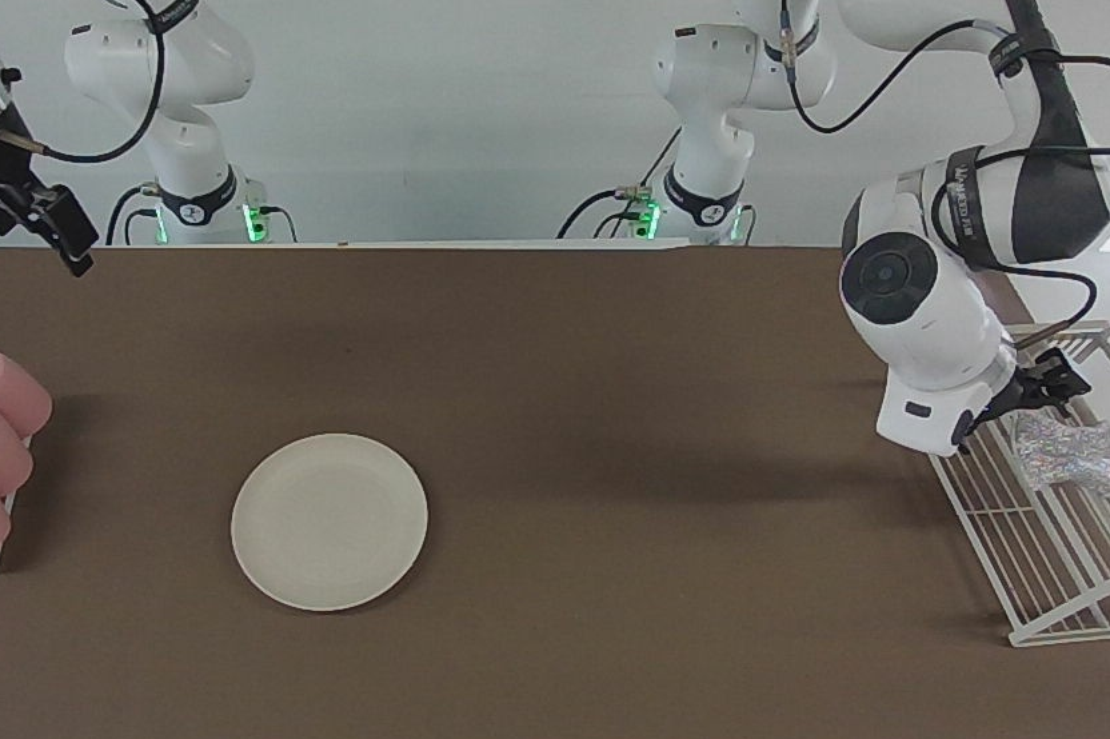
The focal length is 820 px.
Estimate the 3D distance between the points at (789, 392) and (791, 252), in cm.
27.0
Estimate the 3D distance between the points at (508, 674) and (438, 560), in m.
0.151
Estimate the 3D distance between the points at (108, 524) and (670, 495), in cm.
67.7
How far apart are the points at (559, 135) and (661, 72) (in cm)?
71.8
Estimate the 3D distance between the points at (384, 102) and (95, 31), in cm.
76.6
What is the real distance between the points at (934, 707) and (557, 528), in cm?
43.4
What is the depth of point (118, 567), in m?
0.938
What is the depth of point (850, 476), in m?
1.021
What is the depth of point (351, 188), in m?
1.938
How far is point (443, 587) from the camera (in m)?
0.929
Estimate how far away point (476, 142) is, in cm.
184.9
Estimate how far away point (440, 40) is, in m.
1.641
